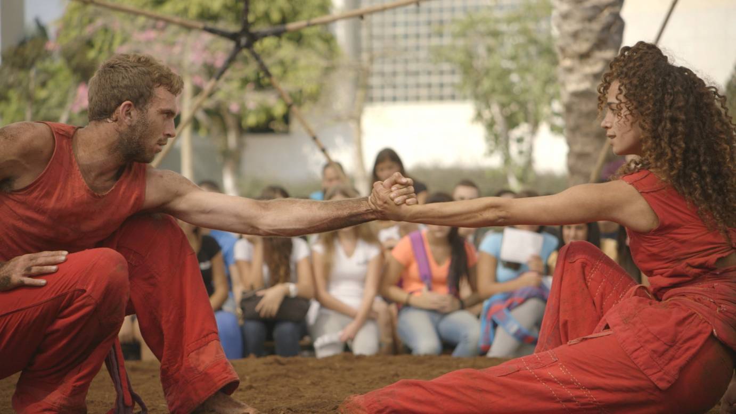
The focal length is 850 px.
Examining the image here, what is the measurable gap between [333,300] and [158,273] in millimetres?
3032

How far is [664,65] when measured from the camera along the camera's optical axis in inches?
138

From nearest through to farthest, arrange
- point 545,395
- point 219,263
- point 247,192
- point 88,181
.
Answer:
point 545,395, point 88,181, point 219,263, point 247,192

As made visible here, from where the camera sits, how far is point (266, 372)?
5.29 meters

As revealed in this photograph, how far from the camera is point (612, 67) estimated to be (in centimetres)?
364

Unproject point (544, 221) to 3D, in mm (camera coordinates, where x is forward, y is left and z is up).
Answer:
(3443, -716, -57)

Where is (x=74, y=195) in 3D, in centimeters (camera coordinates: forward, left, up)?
(362, 126, 5)

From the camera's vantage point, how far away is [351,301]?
6715 millimetres

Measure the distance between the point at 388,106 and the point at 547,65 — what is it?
21.2 feet

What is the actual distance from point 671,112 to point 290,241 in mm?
3835

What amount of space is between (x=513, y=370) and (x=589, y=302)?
0.57 meters

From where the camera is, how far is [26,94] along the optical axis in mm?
18797

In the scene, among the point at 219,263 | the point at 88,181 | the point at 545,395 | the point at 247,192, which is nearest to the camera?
the point at 545,395

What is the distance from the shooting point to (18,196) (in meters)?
3.56

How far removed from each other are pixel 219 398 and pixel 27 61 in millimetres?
15688

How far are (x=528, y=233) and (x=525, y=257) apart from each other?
19 centimetres

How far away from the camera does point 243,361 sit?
18.6 ft

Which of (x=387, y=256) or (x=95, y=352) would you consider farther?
(x=387, y=256)

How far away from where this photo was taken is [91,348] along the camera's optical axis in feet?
11.2

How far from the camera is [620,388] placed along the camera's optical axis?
3096mm

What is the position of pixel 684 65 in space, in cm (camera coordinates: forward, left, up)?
(385, -144, 64)

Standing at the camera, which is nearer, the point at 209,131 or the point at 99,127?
the point at 99,127
